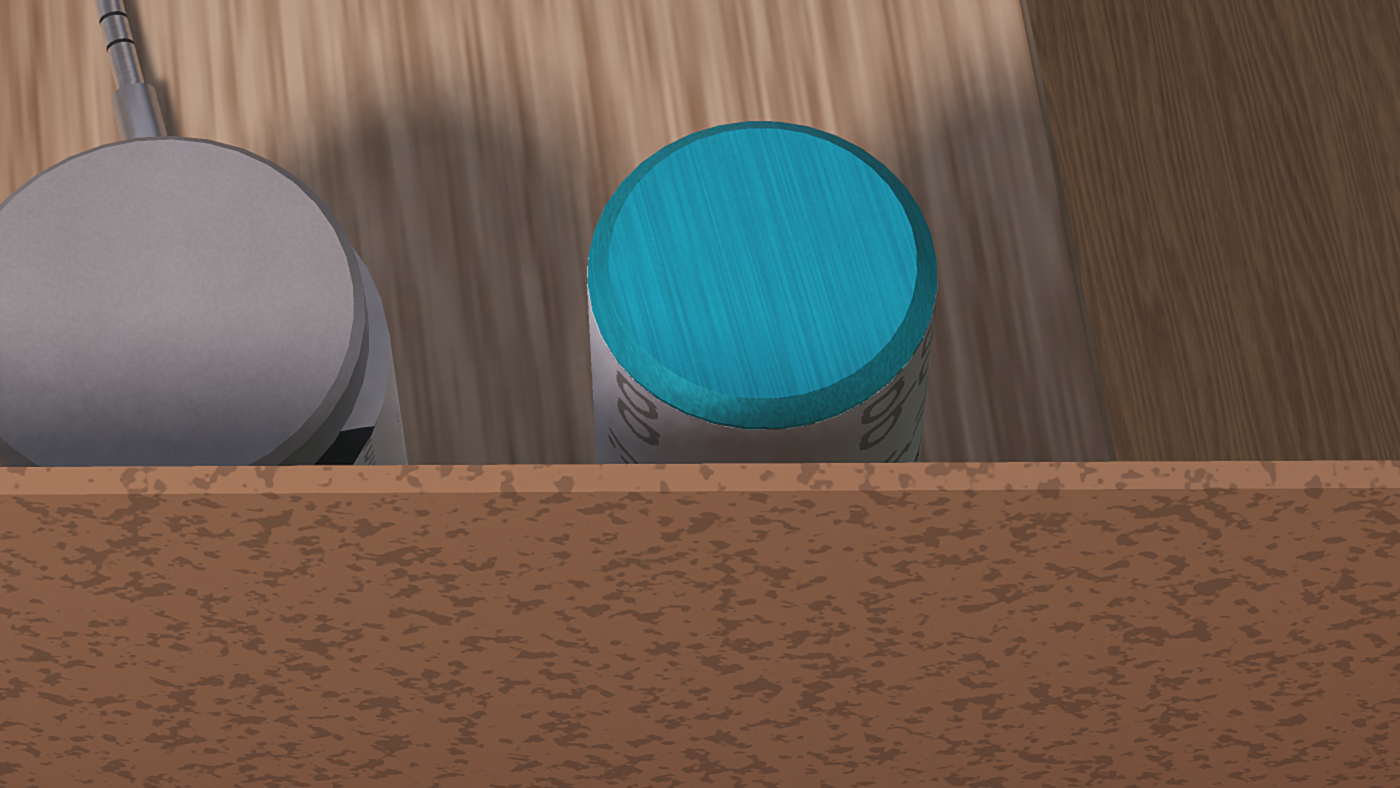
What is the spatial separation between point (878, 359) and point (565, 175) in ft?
0.577

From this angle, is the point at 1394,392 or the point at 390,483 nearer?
the point at 390,483

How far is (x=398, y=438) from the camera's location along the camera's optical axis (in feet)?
2.697

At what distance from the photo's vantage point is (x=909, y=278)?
0.773m

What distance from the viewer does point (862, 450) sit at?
0.786 metres

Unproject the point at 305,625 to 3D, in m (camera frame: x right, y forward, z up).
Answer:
(-0.066, 0.690, -0.039)

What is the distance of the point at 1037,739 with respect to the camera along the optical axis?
2.414 ft

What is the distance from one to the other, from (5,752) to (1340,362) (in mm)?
1035

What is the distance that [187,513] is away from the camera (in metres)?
0.651

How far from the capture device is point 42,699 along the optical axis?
0.717 m

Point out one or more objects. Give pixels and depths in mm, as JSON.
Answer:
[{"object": "plug", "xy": [128, 76], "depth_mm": 927}]

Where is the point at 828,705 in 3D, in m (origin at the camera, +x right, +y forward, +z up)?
(0.022, 0.721, -0.054)

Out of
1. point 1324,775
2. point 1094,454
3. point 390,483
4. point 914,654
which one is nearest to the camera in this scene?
point 390,483

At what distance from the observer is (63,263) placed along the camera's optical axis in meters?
0.785

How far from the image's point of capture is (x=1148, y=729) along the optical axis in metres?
0.732

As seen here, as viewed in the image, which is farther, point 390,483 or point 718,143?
point 718,143

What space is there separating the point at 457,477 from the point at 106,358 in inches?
5.93

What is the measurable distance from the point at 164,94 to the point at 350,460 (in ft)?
0.578
